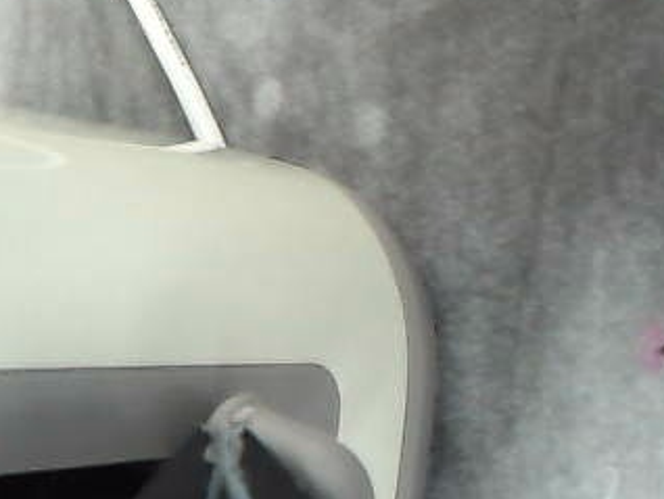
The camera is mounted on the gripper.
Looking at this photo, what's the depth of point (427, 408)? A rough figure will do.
roughly 19 centimetres
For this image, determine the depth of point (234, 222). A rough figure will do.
roughly 16 centimetres
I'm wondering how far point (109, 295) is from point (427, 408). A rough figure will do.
roughly 8 centimetres
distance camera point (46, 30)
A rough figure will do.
roughly 35 centimetres
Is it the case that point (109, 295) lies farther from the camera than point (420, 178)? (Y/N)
N
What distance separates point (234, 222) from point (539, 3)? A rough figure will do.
roughly 8 centimetres
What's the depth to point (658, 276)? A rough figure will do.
roughly 18 centimetres
